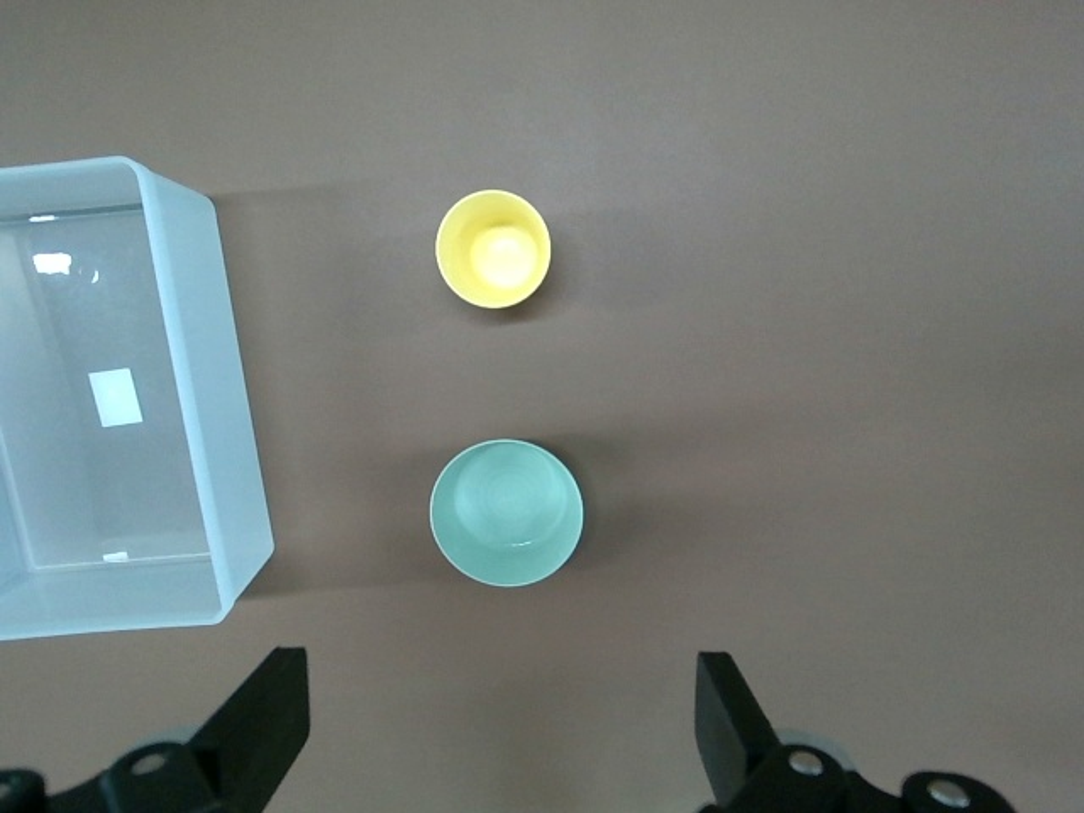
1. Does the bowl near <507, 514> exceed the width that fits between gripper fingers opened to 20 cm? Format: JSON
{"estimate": false}
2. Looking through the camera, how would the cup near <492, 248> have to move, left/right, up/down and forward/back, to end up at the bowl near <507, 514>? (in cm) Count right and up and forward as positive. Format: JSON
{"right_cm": 0.9, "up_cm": -21.4, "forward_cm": 4.5}
